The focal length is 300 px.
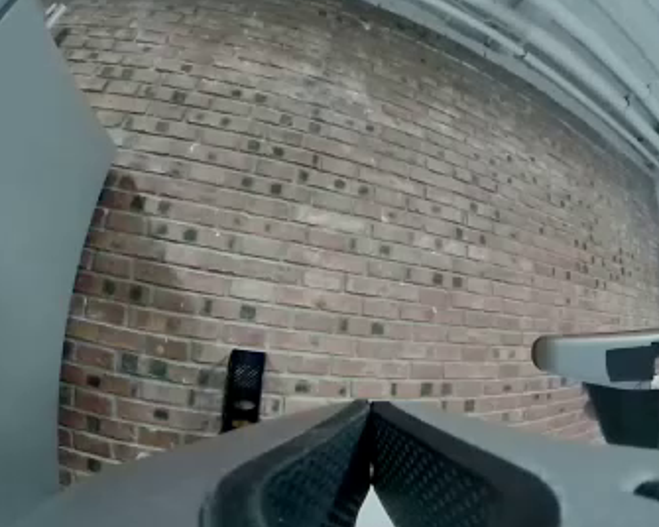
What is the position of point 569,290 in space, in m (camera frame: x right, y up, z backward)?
(1.075, -0.126, -1.090)

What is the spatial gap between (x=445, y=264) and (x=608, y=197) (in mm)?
1440

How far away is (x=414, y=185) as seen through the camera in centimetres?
95.4

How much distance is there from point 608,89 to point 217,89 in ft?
6.571

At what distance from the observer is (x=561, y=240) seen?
112.7 centimetres

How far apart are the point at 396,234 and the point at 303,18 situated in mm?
932

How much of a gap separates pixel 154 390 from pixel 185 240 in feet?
1.268

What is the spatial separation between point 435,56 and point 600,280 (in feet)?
4.592

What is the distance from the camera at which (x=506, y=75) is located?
1.252 meters

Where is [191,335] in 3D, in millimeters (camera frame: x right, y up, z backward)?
(-348, -180, -714)

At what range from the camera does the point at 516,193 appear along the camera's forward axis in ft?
3.572

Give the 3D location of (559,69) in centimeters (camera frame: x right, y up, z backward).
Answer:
(120.4, 104.7, -113.5)

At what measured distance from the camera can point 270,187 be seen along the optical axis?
828 millimetres

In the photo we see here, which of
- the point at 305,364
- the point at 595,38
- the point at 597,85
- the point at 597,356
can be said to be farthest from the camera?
the point at 597,85

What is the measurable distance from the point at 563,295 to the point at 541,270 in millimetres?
183

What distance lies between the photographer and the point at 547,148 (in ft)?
4.021

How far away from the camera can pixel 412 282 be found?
0.891m

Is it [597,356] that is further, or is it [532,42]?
[532,42]

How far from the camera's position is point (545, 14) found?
2.956 ft

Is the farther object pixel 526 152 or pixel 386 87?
pixel 526 152

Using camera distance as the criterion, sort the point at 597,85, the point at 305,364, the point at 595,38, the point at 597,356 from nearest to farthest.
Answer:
the point at 597,356 → the point at 305,364 → the point at 595,38 → the point at 597,85

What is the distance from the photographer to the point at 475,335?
0.918 m

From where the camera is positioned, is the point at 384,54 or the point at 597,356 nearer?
the point at 597,356
